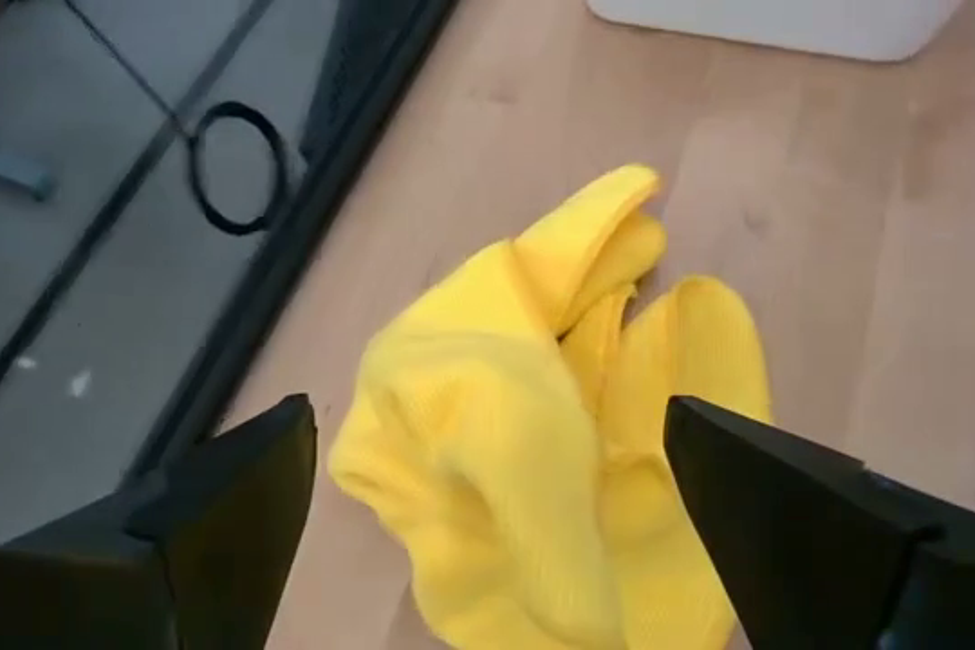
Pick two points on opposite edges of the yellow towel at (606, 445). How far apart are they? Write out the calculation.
Real size ≈ 16.1 cm
Edge pixels: (414, 569), (759, 347)
Apparent size = sqrt((759 - 414)^2 + (569 - 347)^2) = 410 px
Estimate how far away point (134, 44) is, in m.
1.91
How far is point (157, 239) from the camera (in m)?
1.53
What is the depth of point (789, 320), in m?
0.25
